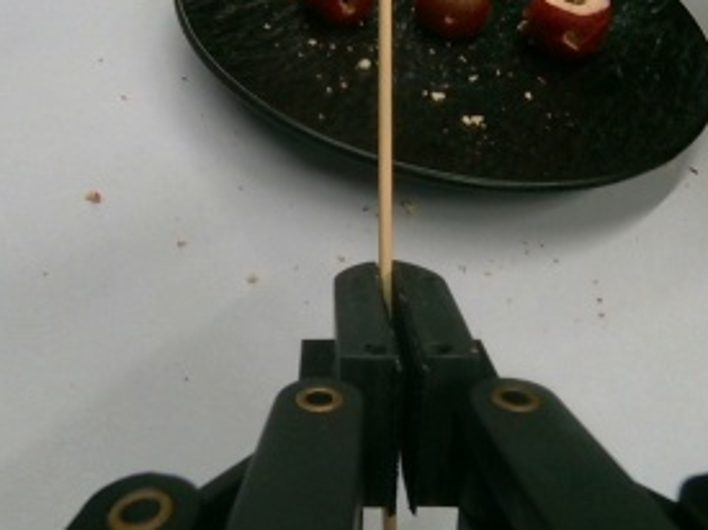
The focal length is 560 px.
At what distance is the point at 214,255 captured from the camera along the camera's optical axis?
161 mm

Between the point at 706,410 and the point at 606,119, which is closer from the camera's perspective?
the point at 706,410

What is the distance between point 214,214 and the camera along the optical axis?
0.17m

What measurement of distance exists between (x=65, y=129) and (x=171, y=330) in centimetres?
8.7

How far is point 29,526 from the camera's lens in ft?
0.37

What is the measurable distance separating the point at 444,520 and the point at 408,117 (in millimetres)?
129

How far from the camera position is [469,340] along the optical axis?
8.0 centimetres

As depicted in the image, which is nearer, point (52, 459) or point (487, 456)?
point (487, 456)

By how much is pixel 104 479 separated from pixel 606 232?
16.6 centimetres

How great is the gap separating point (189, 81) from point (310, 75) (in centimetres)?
4.7

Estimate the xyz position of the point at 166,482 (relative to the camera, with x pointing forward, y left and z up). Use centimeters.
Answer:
(6.0, 2.1, -2.4)

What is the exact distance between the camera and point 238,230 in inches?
6.59

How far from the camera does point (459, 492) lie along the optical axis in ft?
0.25

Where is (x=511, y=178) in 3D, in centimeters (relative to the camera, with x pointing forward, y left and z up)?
(16.3, -4.5, 2.5)

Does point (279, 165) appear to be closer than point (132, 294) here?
No

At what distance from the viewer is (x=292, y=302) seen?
155mm

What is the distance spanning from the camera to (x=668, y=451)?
145 mm
